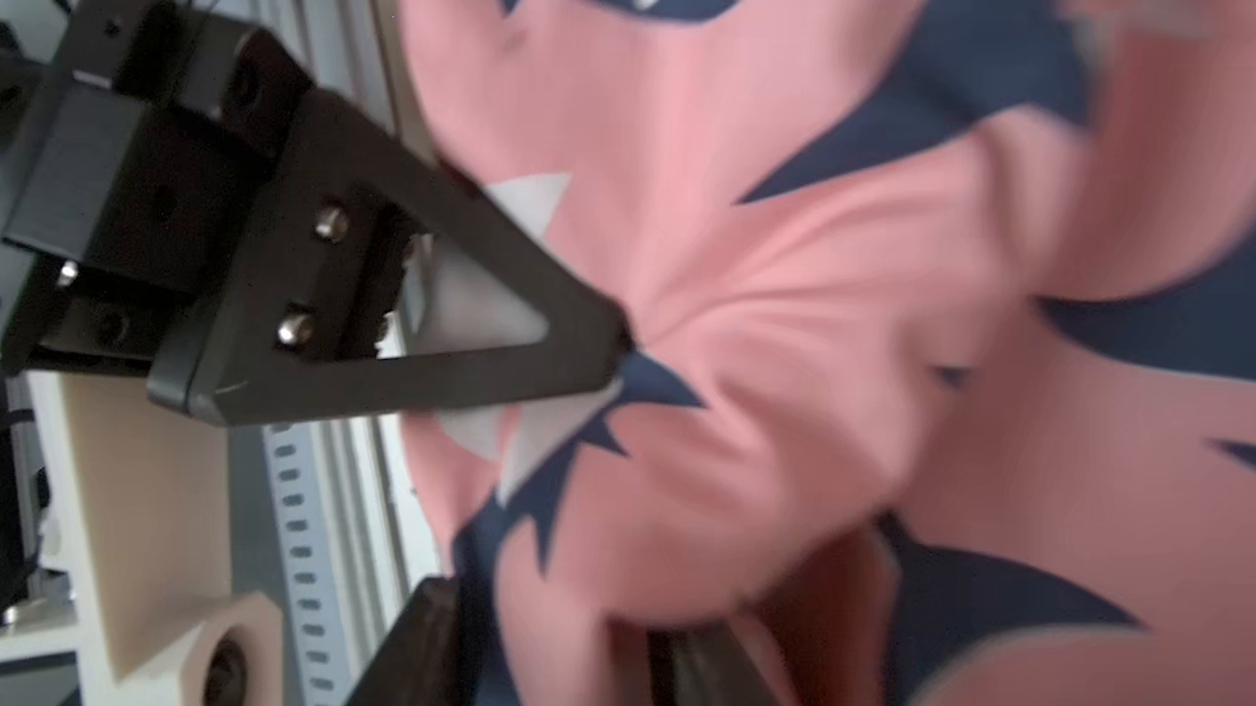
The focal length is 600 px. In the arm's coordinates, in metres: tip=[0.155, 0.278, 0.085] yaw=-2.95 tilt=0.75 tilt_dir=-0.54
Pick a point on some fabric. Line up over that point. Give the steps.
Fabric: pixel (950, 133)
Where the gripper would land: (550, 622)
Offset right in the image: about 0.053 m
Offset up in the image: about 0.068 m
Image right, in the arm's axes = (cos(yaw), sin(yaw)) = (cos(-2.95), sin(-2.95)) = (-0.982, -0.190)
Image up, in the arm's axes = (-sin(yaw), cos(yaw)) = (0.190, -0.982)
Move = offset right * image right + offset up * image up = 0.053 * (-0.982, -0.190) + 0.068 * (0.190, -0.982) = (-0.039, -0.077) m
Target = tip + move = (0.155, 0.278) + (-0.039, -0.077) = (0.116, 0.201) m
Distance to move = sqrt((-0.039)^2 + (-0.077)^2) = 0.086 m
Lined up to begin with (within 0.02 m)? 0.086 >= 0.02, so no
